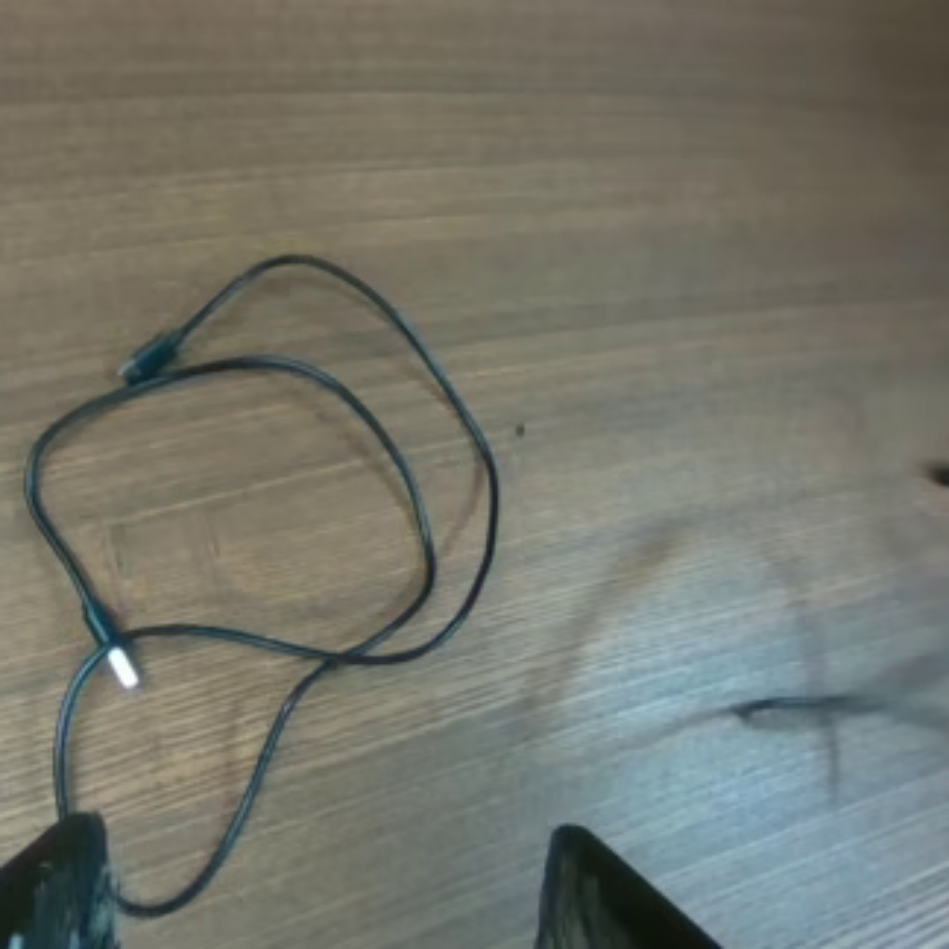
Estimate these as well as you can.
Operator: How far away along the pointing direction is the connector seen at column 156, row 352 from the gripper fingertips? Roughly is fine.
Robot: Looks like 29 centimeters.
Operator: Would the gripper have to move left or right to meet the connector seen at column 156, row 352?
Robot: Easy: left.
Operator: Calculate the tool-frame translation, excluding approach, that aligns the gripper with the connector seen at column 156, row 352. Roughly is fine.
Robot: The gripper should go 7 centimeters left and 3 centimeters down.
